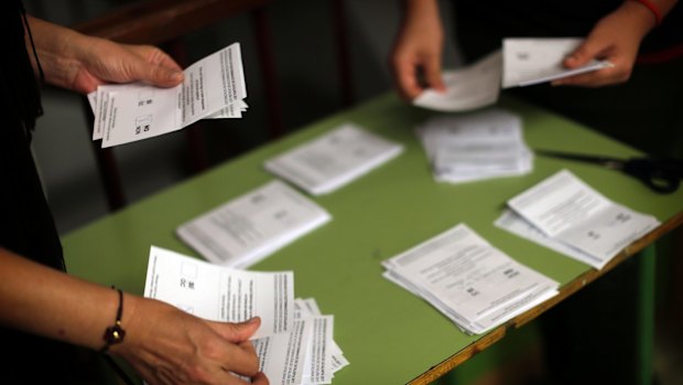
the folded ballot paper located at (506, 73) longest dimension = 26 cm
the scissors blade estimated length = 12 cm
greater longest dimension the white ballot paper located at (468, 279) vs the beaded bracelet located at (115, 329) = the white ballot paper
